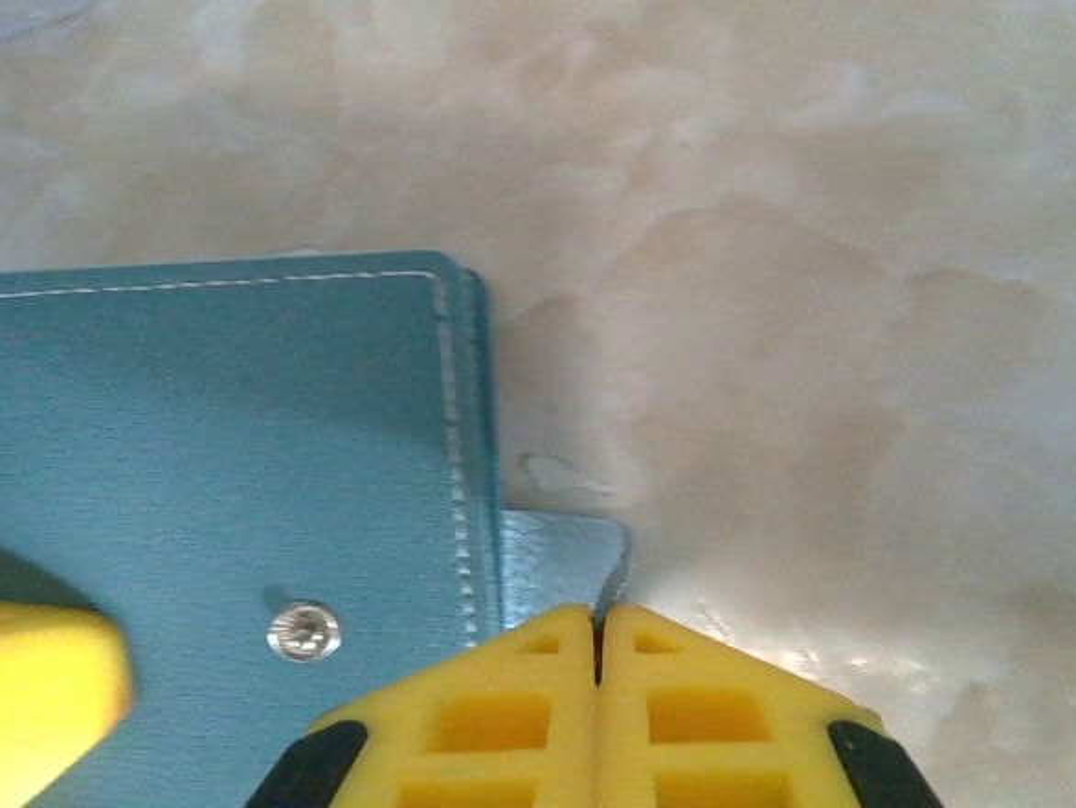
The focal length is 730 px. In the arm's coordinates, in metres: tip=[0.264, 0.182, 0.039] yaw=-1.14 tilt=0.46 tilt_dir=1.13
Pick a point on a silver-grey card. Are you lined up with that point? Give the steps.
Silver-grey card: pixel (560, 555)
Where the gripper would land: (646, 564)
Offset right in the picture ~ -0.015 m
Offset up in the picture ~ 0.001 m
Picture right, in the arm's axes = (cos(yaw), sin(yaw)) = (cos(-1.14), sin(-1.14)) = (0.418, -0.909)
Picture up, in the arm's axes = (-sin(yaw), cos(yaw)) = (0.909, 0.418)
Move = offset right * picture right + offset up * picture up = -0.015 * (0.418, -0.909) + 0.001 * (0.909, 0.418) = (-0.005, 0.014) m
New position = tip + move = (0.264, 0.182) + (-0.005, 0.014) = (0.259, 0.196) m
Length of the move = sqrt((-0.005)**2 + 0.014**2) = 0.015 m
Lined up (within 0.02 m)? 0.015 < 0.02, so yes
